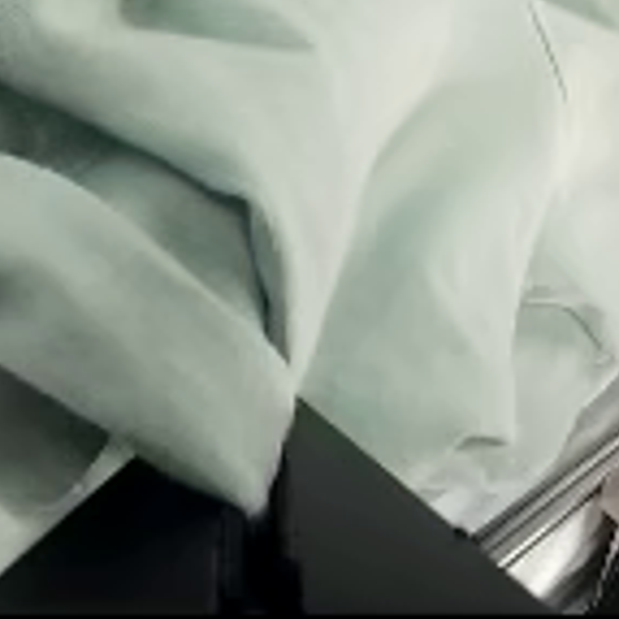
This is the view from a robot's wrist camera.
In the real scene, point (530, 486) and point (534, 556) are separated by 0.058 m, point to point.
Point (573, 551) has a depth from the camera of 0.648 m.
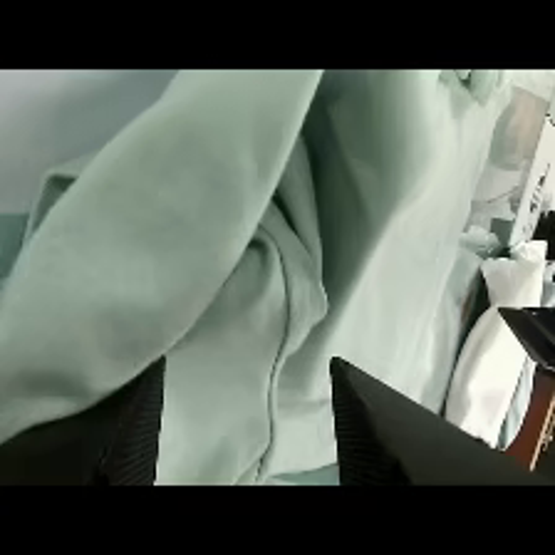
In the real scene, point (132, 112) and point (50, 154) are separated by 0.032 m, point to point.
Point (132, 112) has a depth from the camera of 0.185 m.
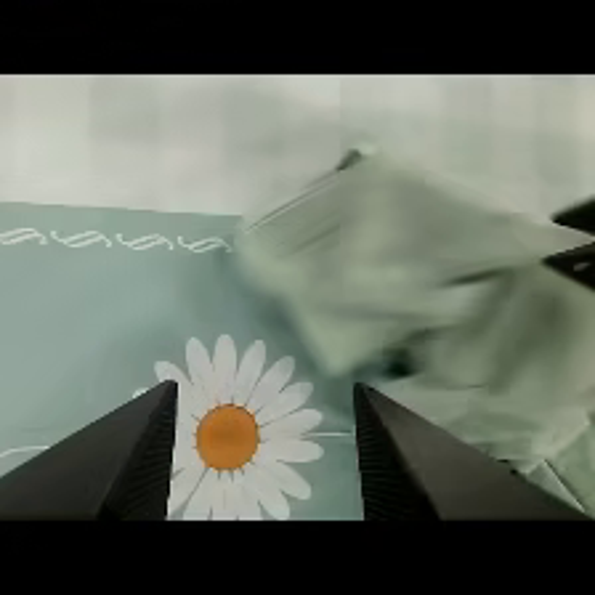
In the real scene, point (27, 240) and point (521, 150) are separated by 0.342 m, point to point.
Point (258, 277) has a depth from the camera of 0.384 m.
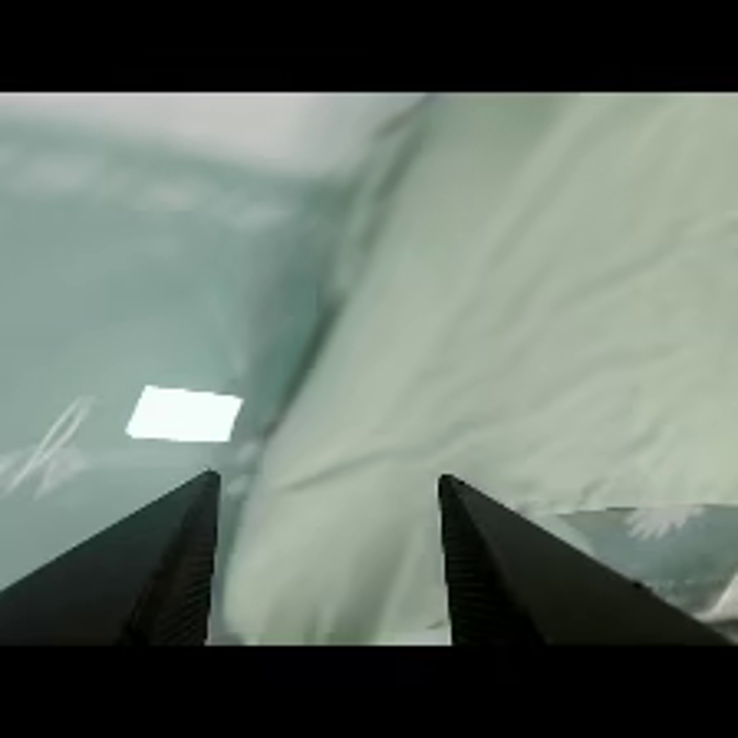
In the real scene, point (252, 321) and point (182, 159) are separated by 0.069 m, point to point.
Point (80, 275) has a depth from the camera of 0.258 m.
